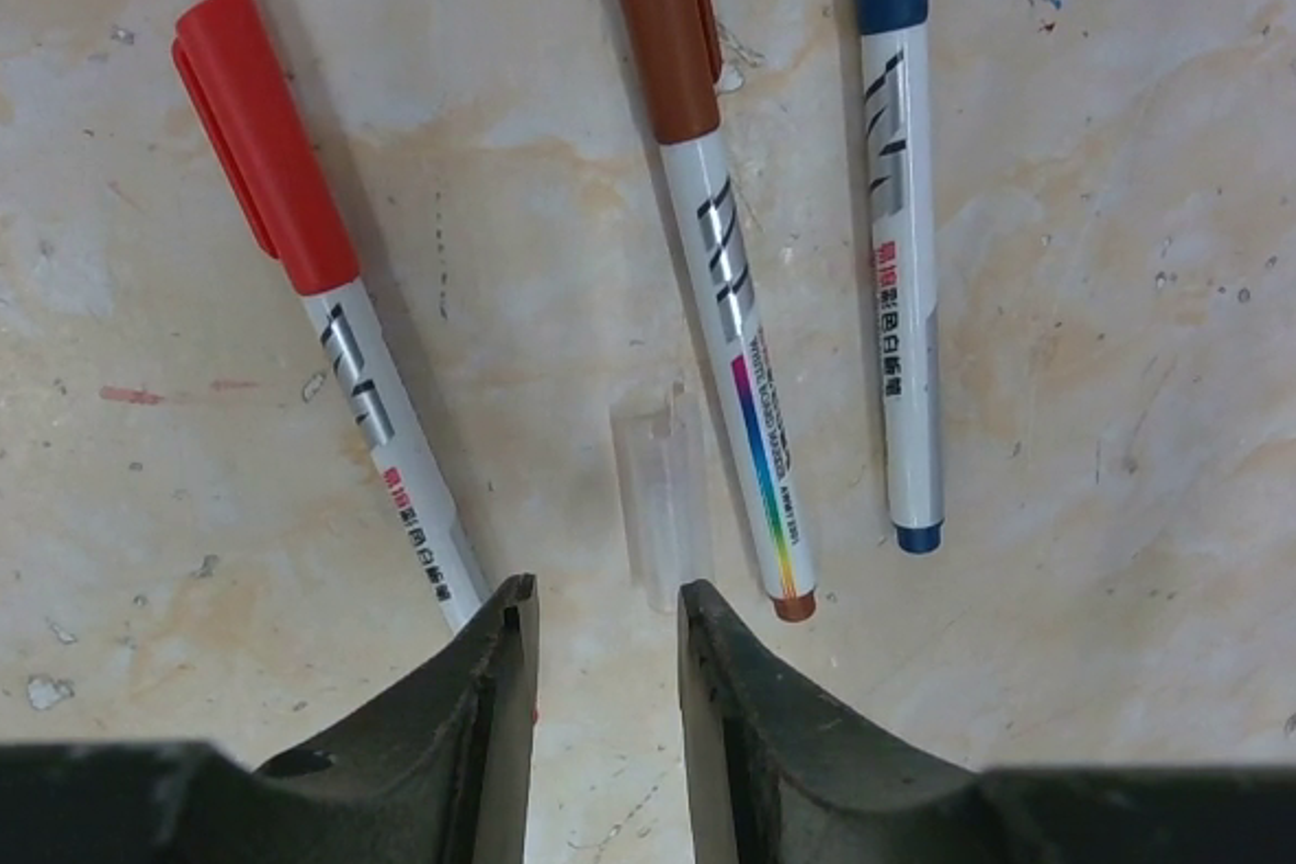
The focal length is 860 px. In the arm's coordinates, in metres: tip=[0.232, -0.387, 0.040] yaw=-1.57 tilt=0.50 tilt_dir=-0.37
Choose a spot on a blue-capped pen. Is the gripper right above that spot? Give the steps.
Blue-capped pen: at (893, 3)
Where the gripper would land: (586, 535)
Offset right in the image ≈ 0.047 m
Offset up in the image ≈ 0.094 m
Image right, in the arm's axes = (cos(yaw), sin(yaw)) = (cos(-1.57), sin(-1.57)) = (0.001, -1.000)
Image up, in the arm's axes = (-sin(yaw), cos(yaw)) = (1.000, 0.001)
Move = offset right · image right + offset up · image up = 0.047 · (0.001, -1.000) + 0.094 · (1.000, 0.001) = (0.094, -0.047) m
New position = tip + move = (0.232, -0.387) + (0.094, -0.047) = (0.326, -0.434) m
Length of the move = √(0.094² + (-0.047)²) = 0.105 m
Lined up (within 0.02 m)? 0.105 ≥ 0.02, so no
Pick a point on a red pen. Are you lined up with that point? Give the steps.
Red pen: at (226, 62)
Where the gripper would land: (586, 535)
Offset right in the image ≈ -0.051 m
Offset up in the image ≈ 0.086 m
Image right, in the arm's axes = (cos(yaw), sin(yaw)) = (cos(-1.57), sin(-1.57)) = (0.001, -1.000)
Image up, in the arm's axes = (-sin(yaw), cos(yaw)) = (1.000, 0.001)
Move = offset right · image right + offset up · image up = -0.051 · (0.001, -1.000) + 0.086 · (1.000, 0.001) = (0.086, 0.051) m
New position = tip + move = (0.232, -0.387) + (0.086, 0.051) = (0.318, -0.336) m
Length of the move = √(0.086² + 0.051²) = 0.100 m
Lined up (within 0.02 m)? 0.100 ≥ 0.02, so no
